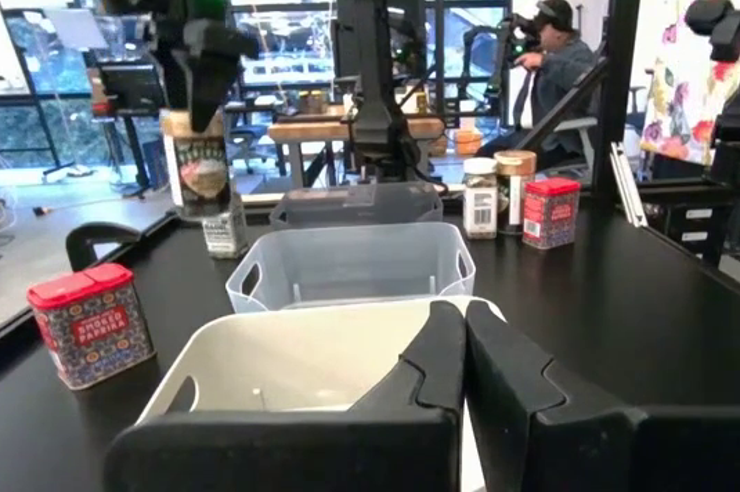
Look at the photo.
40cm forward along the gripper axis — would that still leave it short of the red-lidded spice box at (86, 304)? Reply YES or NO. NO
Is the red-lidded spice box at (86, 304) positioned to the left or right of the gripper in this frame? left
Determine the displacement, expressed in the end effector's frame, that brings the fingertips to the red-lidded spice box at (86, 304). left by 27.6cm, then down by 10.9cm, then forward by 22.0cm
